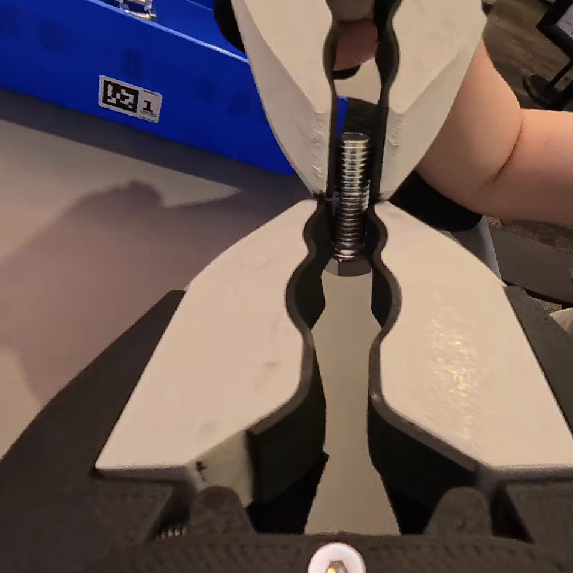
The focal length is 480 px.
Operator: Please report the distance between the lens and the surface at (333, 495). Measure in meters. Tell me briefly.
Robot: The distance from the camera to the surface at (333, 495) is 0.301 meters.
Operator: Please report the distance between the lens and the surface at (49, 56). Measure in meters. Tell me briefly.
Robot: The distance from the camera to the surface at (49, 56) is 0.316 meters.
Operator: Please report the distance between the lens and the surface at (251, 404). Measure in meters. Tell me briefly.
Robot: The distance from the camera to the surface at (251, 404) is 0.076 meters.
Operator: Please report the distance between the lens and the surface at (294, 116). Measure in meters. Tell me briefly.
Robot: The distance from the camera to the surface at (294, 116) is 0.115 meters.
